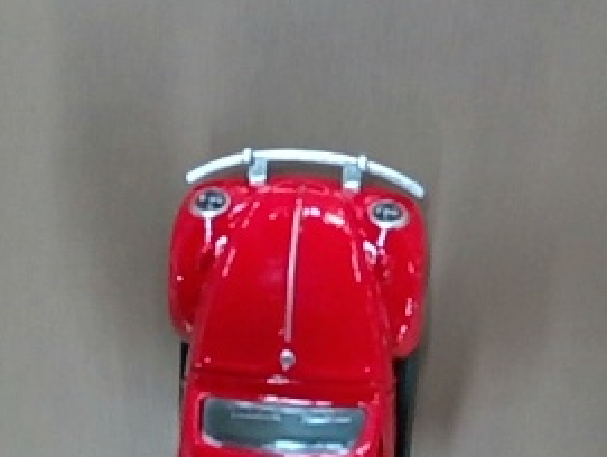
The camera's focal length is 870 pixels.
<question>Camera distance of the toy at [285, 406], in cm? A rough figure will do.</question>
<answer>13</answer>
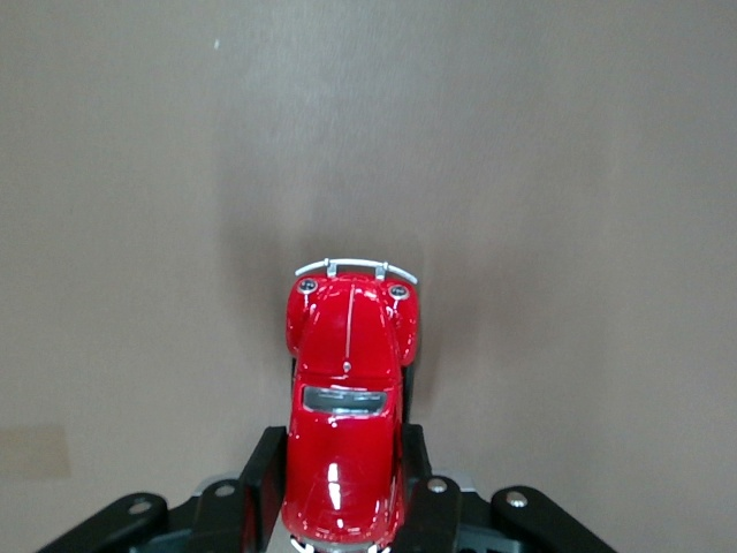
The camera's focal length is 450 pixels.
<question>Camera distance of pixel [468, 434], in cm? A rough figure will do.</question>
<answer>17</answer>
